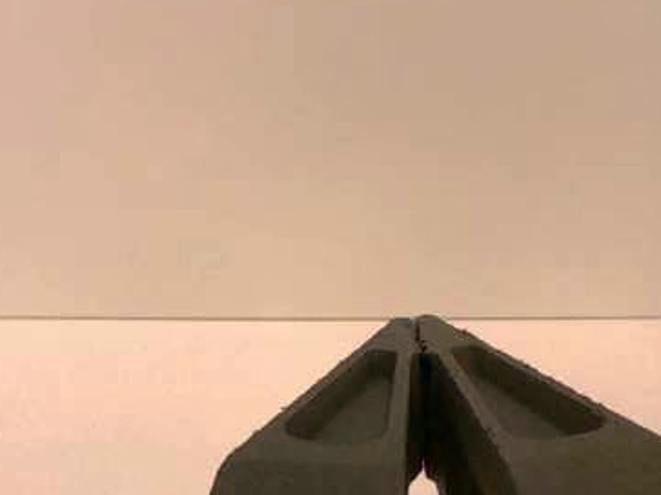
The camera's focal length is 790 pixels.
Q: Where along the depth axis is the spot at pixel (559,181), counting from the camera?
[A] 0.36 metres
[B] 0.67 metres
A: B
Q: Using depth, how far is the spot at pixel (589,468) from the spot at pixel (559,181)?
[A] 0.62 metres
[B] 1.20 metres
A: A
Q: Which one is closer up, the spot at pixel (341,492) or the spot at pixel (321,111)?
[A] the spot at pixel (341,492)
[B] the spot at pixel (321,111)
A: A
